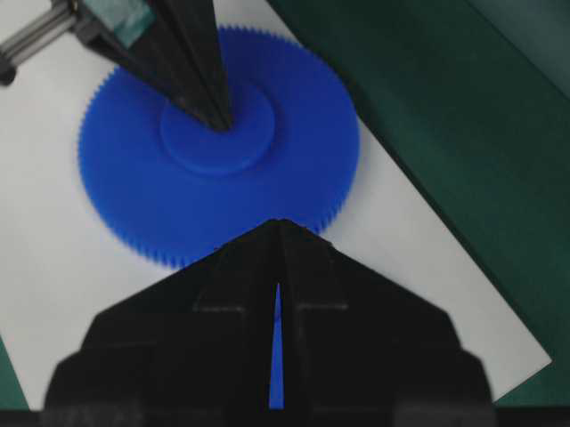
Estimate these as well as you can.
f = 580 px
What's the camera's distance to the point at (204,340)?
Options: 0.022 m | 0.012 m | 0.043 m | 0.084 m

0.084 m

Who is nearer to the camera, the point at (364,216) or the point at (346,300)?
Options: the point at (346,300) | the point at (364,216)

the point at (346,300)

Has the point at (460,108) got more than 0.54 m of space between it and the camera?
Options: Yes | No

No

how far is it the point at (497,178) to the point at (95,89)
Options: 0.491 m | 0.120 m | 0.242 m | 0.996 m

0.242 m

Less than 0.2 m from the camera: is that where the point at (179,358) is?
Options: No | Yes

Yes

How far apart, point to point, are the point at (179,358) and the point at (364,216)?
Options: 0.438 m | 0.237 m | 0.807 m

0.237 m

